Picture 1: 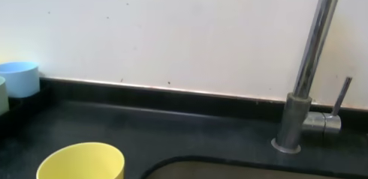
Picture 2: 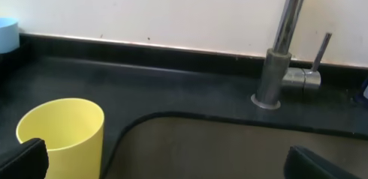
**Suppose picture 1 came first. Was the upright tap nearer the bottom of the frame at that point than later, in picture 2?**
yes

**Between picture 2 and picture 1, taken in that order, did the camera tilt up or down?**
up

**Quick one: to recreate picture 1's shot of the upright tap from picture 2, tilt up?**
yes

